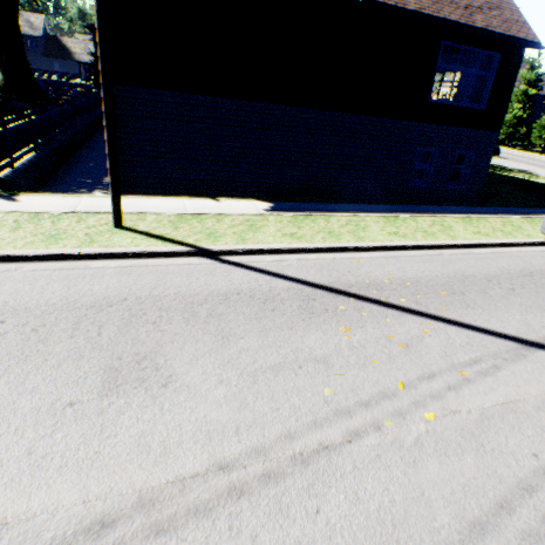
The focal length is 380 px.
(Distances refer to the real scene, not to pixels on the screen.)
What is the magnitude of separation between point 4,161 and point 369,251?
9.86 m

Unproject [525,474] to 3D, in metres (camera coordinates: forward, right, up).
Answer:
(3.28, 2.32, -1.84)

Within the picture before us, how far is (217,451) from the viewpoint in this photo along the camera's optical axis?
11.1 feet

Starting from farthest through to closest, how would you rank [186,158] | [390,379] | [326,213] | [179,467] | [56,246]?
[186,158] → [326,213] → [56,246] → [390,379] → [179,467]

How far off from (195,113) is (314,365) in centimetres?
1005

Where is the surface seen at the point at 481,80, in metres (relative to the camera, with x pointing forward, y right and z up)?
(15.66, 9.43, 8.69)

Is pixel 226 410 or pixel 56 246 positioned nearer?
pixel 226 410

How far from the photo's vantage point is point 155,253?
269 inches

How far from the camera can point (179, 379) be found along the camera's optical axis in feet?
13.6

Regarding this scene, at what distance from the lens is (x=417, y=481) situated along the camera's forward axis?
3.19 meters

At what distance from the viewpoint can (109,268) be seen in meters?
6.32

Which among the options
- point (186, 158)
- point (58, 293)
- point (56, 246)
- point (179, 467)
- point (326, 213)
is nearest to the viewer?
point (179, 467)

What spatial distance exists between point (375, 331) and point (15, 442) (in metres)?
4.03

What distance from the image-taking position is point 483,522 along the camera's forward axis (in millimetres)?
2888

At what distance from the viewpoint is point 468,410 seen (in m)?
3.94

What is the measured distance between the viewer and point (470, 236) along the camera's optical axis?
9264 mm

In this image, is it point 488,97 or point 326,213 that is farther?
point 488,97

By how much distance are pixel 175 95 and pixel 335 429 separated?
1107cm

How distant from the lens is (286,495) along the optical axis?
10.0ft

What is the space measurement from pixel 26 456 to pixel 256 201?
7978 millimetres

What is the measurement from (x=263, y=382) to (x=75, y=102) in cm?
2103

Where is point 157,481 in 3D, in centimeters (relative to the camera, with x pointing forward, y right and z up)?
(314, -88, -163)

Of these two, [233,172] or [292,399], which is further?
[233,172]
